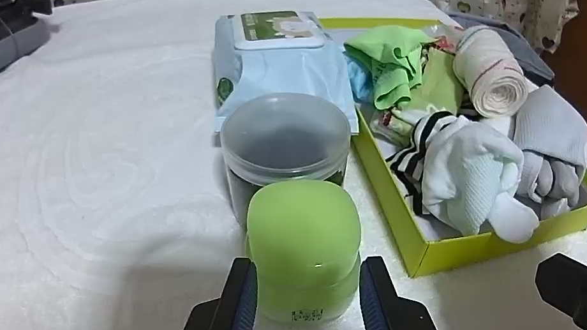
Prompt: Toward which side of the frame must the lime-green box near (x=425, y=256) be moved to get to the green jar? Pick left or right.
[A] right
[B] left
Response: [B]

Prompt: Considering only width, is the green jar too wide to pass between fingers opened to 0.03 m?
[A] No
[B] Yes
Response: [B]

